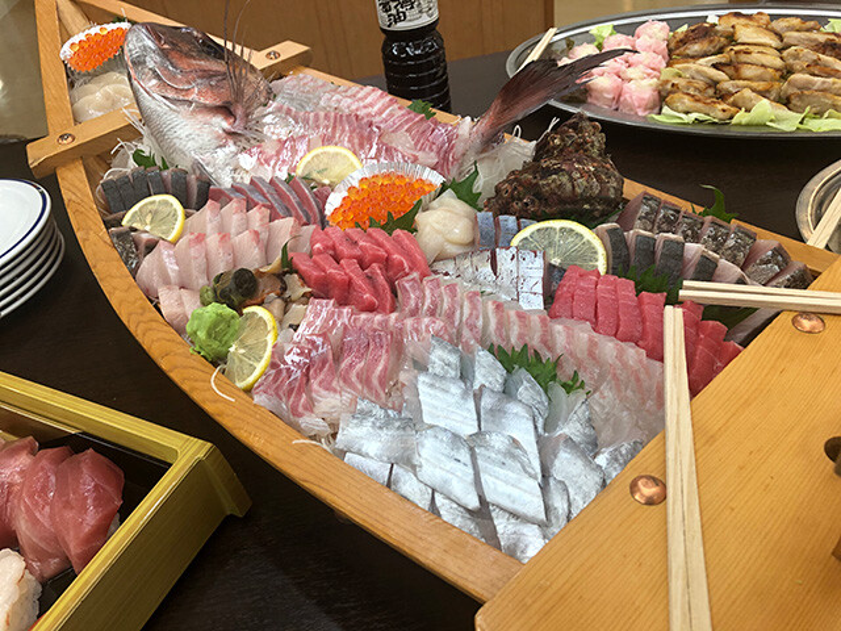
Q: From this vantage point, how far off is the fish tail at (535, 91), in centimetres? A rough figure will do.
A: 61 centimetres
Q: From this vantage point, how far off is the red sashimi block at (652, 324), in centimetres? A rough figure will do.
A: 49 centimetres
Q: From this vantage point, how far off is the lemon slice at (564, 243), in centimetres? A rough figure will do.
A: 55 centimetres
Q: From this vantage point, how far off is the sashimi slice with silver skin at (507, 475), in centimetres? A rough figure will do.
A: 43 centimetres
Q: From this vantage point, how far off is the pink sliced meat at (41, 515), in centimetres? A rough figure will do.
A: 50 centimetres
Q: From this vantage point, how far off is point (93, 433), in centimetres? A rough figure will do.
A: 52 centimetres
